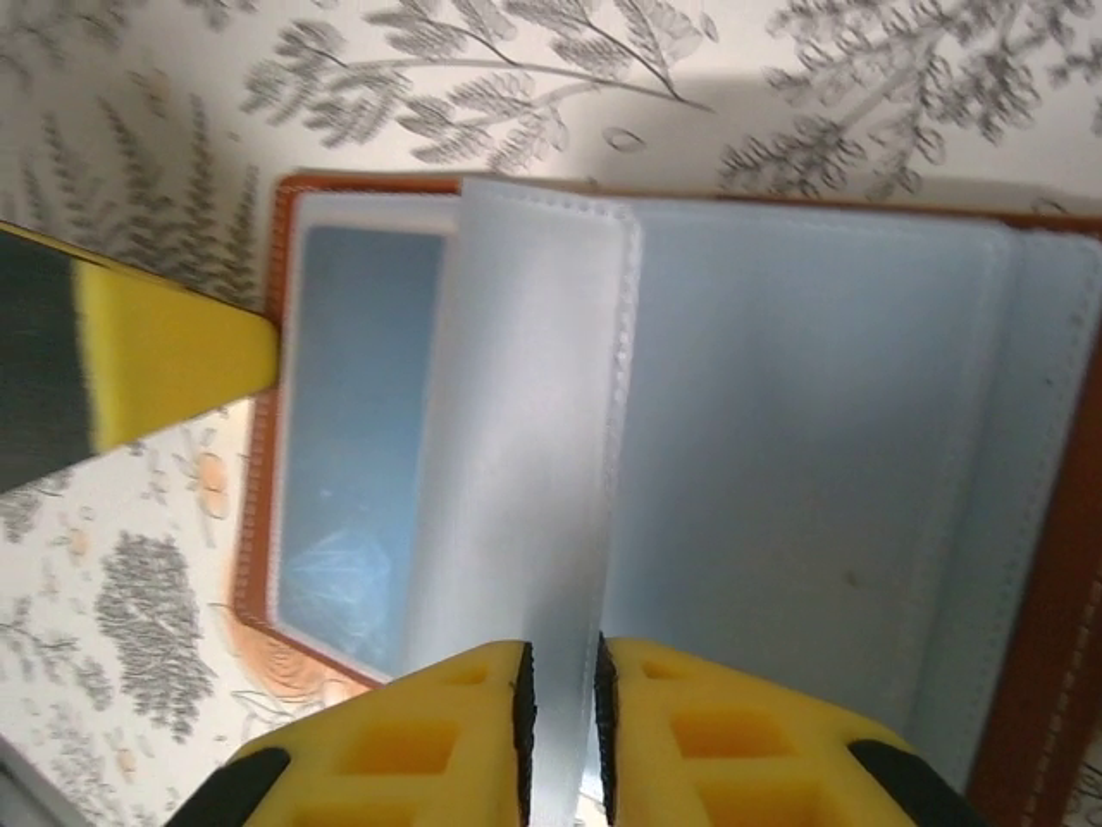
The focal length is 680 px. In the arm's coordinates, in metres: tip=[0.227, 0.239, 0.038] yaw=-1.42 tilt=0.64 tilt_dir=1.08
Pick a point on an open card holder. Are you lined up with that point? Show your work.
Open card holder: pixel (810, 433)
Going straight down, the gripper lands at: (628, 619)
Gap right in the picture ~ 0.029 m
Gap up in the picture ~ 0.032 m
Picture right, in the arm's axes = (cos(yaw), sin(yaw)) = (cos(-1.42), sin(-1.42)) = (0.150, -0.989)
Picture up, in the arm's axes = (-sin(yaw), cos(yaw)) = (0.989, 0.150)
Move = gap right * picture right + gap up * picture up = 0.029 * (0.150, -0.989) + 0.032 * (0.989, 0.150) = (0.036, -0.024) m
Goal = tip + move = (0.227, 0.239) + (0.036, -0.024) = (0.263, 0.215) m
Length of the move = sqrt(0.036**2 + (-0.024)**2) = 0.043 m
Lined up (within 0.02 m)? 0.043 >= 0.02, so no
